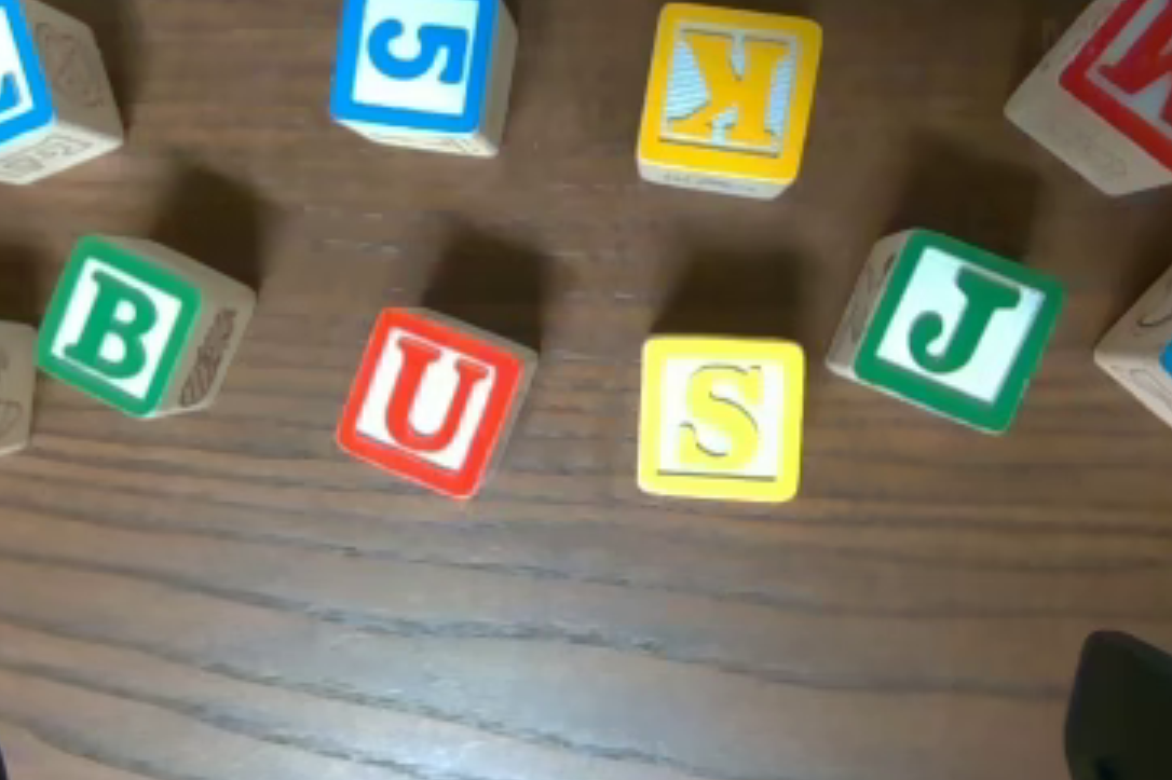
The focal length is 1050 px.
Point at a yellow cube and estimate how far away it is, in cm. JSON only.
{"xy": [723, 383], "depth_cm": 19.7}
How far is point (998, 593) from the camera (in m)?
0.221
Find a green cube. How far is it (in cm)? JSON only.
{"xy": [953, 312], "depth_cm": 19.0}
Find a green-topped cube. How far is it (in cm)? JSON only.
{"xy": [147, 315], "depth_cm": 21.3}
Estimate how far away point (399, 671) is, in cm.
24.1
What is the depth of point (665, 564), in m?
0.231
